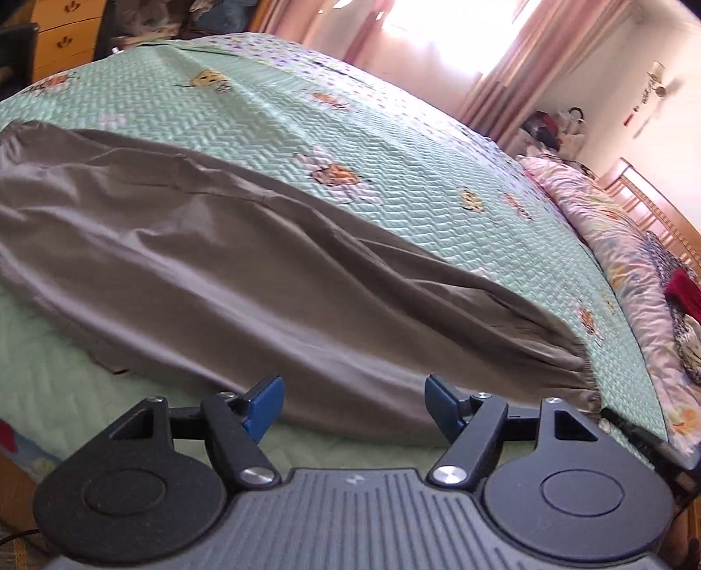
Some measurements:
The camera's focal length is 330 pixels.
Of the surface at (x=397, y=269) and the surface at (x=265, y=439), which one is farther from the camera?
surface at (x=397, y=269)
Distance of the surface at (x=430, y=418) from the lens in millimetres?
218
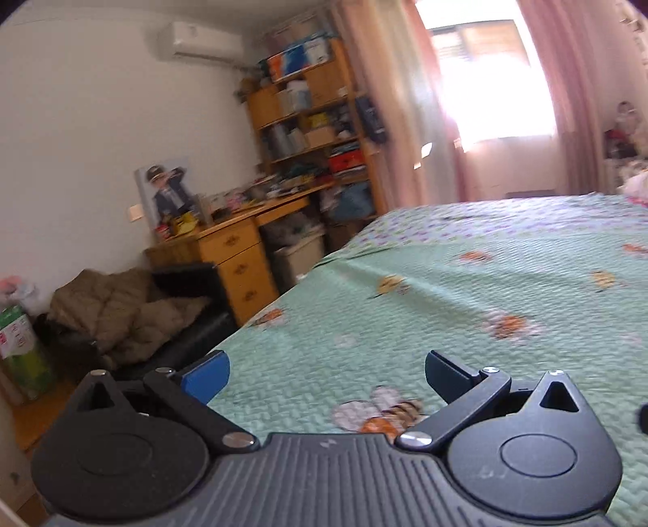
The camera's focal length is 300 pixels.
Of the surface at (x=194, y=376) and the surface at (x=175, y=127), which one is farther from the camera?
surface at (x=175, y=127)
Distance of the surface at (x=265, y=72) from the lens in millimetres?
2267
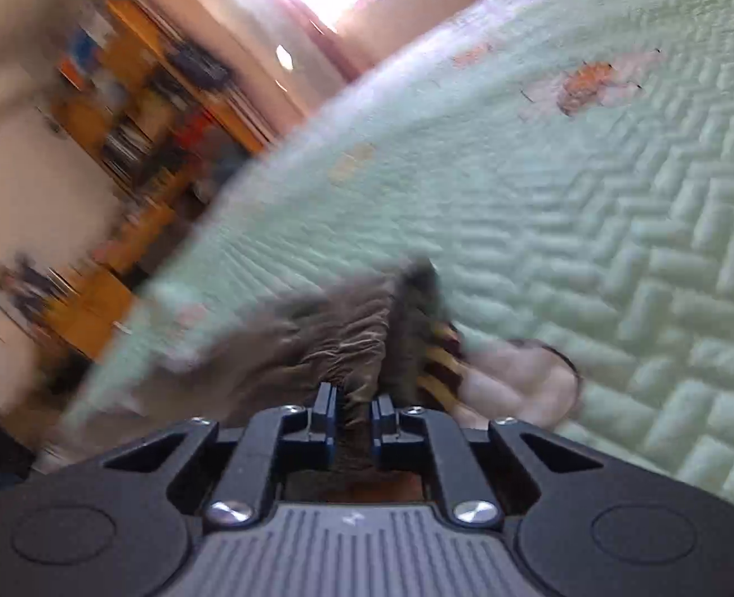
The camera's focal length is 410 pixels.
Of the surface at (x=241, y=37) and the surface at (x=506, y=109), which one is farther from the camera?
surface at (x=241, y=37)
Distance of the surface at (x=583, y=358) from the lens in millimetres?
137
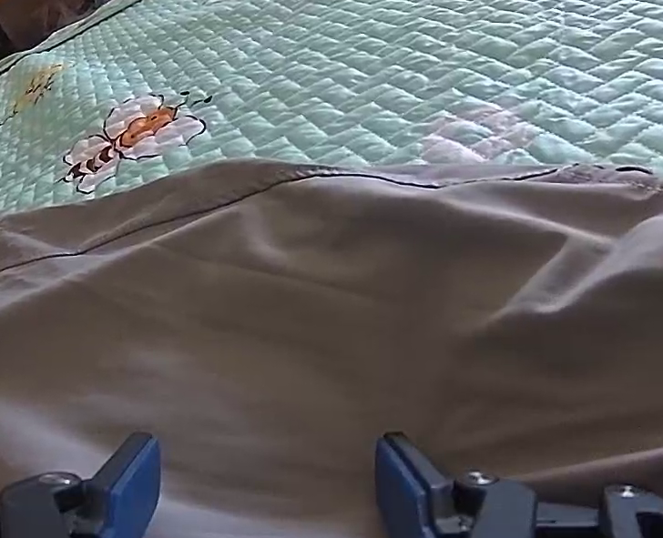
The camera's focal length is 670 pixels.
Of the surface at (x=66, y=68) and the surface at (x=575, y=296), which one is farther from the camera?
surface at (x=66, y=68)
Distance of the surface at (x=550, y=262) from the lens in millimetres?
157
